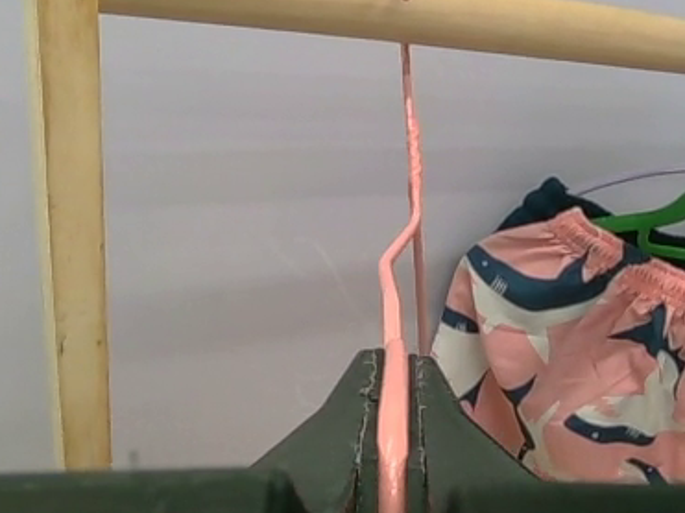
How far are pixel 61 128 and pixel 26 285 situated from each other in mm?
241

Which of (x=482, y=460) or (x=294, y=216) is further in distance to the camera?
(x=294, y=216)

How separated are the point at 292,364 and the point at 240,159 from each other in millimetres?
159

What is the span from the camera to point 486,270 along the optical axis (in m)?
0.53

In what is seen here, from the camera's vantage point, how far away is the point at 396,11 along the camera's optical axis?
0.28 metres

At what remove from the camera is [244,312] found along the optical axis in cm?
51.0

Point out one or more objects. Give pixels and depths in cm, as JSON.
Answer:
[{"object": "wooden rod", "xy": [556, 17], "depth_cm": 31.9}]

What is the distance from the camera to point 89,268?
0.25 metres

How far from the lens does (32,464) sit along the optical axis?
1.587 ft

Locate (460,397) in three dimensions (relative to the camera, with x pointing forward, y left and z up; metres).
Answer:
(0.572, -0.095, -0.114)

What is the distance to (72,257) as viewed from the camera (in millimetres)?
249

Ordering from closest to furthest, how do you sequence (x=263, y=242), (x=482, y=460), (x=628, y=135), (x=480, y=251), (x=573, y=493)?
(x=573, y=493), (x=482, y=460), (x=263, y=242), (x=480, y=251), (x=628, y=135)

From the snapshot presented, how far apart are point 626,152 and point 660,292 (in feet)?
0.55

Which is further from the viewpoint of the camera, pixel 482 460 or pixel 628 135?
pixel 628 135

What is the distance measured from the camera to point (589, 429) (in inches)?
20.34

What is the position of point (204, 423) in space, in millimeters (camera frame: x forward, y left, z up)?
(525, 99, -120)

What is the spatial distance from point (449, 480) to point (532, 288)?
451mm

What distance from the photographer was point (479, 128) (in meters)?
0.54
